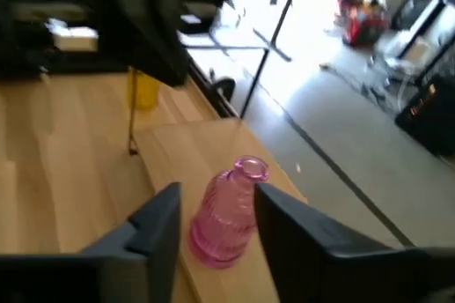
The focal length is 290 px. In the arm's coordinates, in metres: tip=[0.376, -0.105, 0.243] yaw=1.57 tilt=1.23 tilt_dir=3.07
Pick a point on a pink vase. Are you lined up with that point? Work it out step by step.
Pink vase: at (227, 216)
Spot straight below the gripper: below the picture
Error right in the picture ≈ 0.048 m
Error up in the picture ≈ 0.088 m
Picture right, in the arm's axes = (cos(yaw), sin(yaw)) = (cos(1.57), sin(1.57)) = (0.001, 1.000)
Picture up, in the arm's axes = (-sin(yaw), cos(yaw)) = (-1.000, 0.001)
Move = error right × picture right + error up × picture up = 0.048 × (0.001, 1.000) + 0.088 × (-1.000, 0.001) = (-0.088, 0.048) m
Target = tip + move = (0.376, -0.105) + (-0.088, 0.048) = (0.288, -0.057) m
Distance to move = √((-0.088)² + 0.048²) = 0.100 m
Lined up (within 0.02 m)? 0.100 ≥ 0.02, so no
